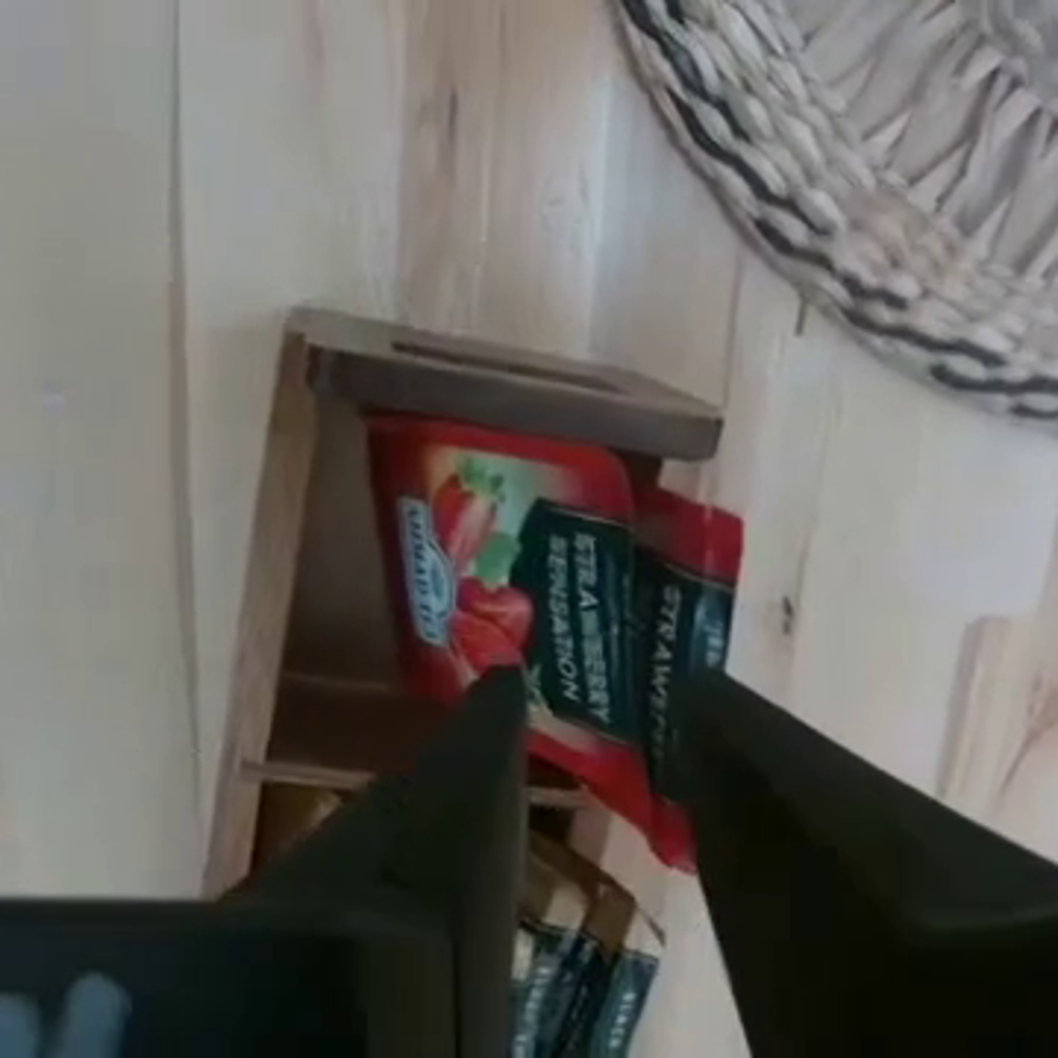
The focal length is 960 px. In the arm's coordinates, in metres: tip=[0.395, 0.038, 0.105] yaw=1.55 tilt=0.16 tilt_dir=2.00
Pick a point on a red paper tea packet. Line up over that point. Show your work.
Red paper tea packet: at (504, 504)
Spot straight below the gripper: (514, 544)
Gap right in the image ≈ -0.001 m
Gap up in the image ≈ 0.007 m
Image right, in the arm's axes = (cos(yaw), sin(yaw)) = (cos(1.55), sin(1.55)) = (0.021, 1.000)
Image up, in the arm's axes = (-sin(yaw), cos(yaw)) = (-1.000, 0.021)
Move = gap right × image right + gap up × image up = -0.001 × (0.021, 1.000) + 0.007 × (-1.000, 0.021) = (-0.007, -0.001) m
Target = tip + move = (0.395, 0.038) + (-0.007, -0.001) = (0.388, 0.037) m
Distance to move = √((-0.007)² + (-0.001)²) = 0.007 m
Lined up already (within 0.02 m)? 0.007 < 0.02, so yes
